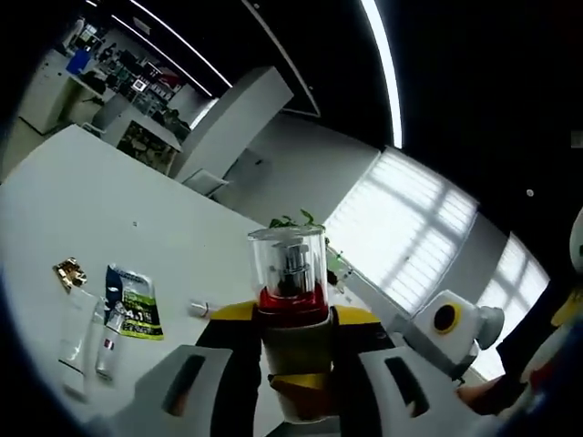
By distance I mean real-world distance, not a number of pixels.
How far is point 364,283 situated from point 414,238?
863 mm

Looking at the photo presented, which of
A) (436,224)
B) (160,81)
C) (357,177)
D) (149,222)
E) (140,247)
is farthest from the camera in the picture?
(160,81)

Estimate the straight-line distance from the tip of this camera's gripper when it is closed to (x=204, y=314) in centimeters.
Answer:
35.3

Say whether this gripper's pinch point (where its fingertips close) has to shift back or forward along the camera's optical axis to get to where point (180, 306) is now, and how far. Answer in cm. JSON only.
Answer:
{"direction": "forward", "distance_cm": 21.5}

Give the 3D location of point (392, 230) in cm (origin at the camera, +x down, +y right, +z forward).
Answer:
(17.0, 126.6, 230.7)

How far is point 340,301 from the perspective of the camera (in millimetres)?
1247

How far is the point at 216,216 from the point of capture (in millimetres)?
1040

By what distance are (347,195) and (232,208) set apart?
6.892 feet

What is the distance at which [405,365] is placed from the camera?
0.143ft

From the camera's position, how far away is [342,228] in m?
2.61

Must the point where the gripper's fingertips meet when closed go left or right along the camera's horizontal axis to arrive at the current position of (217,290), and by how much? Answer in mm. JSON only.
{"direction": "left", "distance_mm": 222}

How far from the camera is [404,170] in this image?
2.45 metres

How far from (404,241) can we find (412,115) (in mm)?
1665

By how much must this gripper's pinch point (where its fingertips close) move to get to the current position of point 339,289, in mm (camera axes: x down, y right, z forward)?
(542, 359, 1353)

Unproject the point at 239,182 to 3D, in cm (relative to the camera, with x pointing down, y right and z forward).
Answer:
(-69.7, -112.0, 365.0)

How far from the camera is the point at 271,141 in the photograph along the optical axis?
3679mm

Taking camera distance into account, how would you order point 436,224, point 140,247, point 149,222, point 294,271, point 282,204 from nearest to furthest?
point 294,271 < point 140,247 < point 149,222 < point 436,224 < point 282,204

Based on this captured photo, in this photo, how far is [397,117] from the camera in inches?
68.58

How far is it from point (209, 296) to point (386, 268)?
2.27 meters

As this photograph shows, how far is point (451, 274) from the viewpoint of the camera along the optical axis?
5.678 feet

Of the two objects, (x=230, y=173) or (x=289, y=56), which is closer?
(x=289, y=56)

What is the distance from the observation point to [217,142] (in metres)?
2.59

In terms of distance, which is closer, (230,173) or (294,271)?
(294,271)

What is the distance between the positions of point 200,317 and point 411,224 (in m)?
2.54

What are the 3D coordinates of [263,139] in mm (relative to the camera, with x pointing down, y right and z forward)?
(-1645, -677, 3789)

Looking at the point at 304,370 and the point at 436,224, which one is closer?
the point at 304,370

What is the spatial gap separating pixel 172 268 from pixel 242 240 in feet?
1.97
